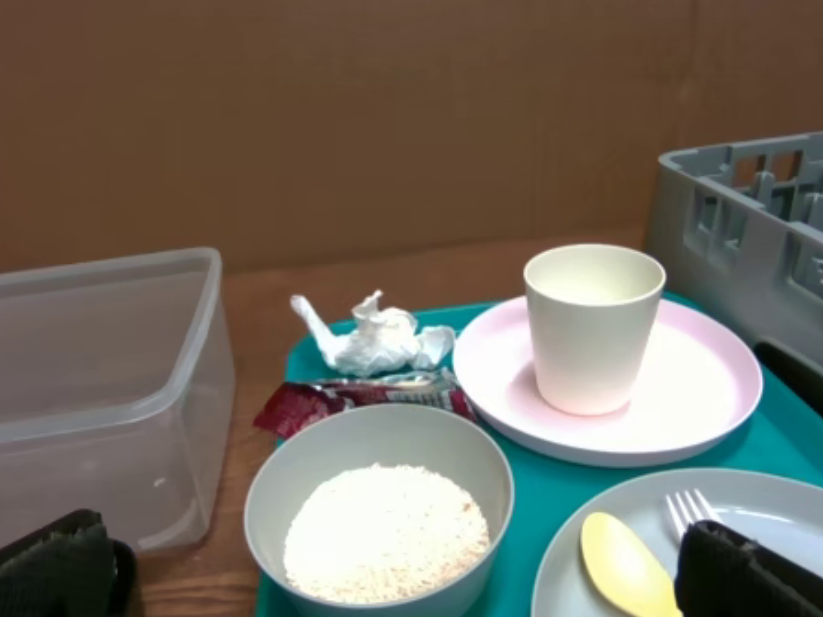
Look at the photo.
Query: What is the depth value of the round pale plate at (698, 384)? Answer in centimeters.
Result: about 37.2 cm
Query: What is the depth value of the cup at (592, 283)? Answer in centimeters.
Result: about 36.2 cm
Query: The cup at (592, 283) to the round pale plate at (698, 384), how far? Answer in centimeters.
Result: about 9.5 cm
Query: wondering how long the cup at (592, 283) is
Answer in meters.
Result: about 0.101 m
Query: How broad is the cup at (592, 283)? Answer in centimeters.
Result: about 6.3 cm
